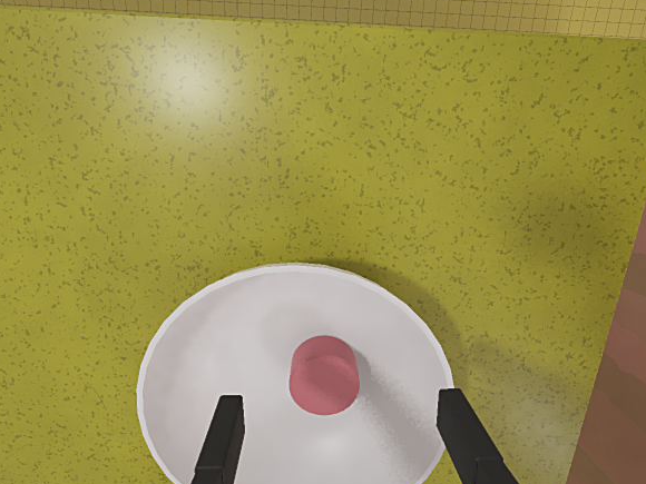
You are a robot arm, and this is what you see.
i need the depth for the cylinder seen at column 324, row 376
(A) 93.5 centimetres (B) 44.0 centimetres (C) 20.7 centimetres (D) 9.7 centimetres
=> C
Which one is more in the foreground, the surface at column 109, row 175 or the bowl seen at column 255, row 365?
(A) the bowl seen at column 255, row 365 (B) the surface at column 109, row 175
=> B
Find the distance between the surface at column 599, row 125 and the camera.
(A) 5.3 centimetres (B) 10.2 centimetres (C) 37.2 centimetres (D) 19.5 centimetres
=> D
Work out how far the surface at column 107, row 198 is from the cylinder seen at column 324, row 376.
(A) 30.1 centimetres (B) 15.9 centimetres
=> B
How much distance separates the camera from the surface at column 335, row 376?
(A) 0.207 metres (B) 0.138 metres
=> A
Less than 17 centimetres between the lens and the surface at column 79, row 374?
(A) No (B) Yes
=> A
